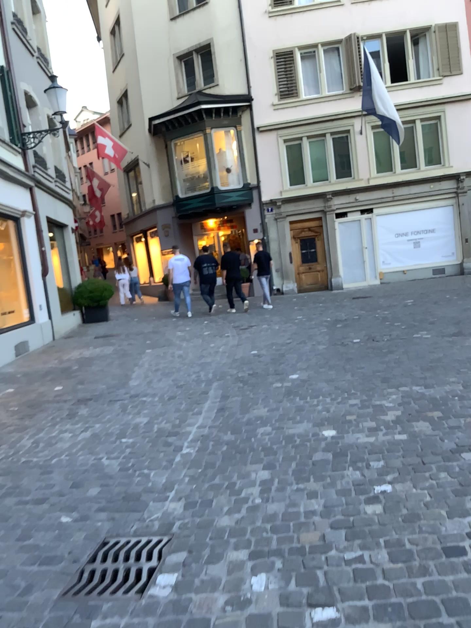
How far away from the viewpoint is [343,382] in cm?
481

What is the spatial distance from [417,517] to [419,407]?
5.22ft

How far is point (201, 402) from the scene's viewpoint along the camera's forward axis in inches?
191

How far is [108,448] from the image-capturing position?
382 cm

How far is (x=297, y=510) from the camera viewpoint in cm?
258

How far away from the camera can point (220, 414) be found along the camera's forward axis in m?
4.38

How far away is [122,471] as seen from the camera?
340cm

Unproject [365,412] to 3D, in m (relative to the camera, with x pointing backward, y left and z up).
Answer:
(-3.89, -0.97, -0.78)

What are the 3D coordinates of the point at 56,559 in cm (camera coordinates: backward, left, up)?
(-245, 83, -118)

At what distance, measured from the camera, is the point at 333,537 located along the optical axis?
230cm

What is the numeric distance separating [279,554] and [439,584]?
0.65m

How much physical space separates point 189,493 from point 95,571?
2.38 ft

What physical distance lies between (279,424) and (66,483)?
1.54m

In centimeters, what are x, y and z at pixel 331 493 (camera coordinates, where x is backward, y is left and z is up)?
(-270, -50, -96)

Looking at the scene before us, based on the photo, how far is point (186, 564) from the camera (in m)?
2.28

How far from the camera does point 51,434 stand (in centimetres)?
429
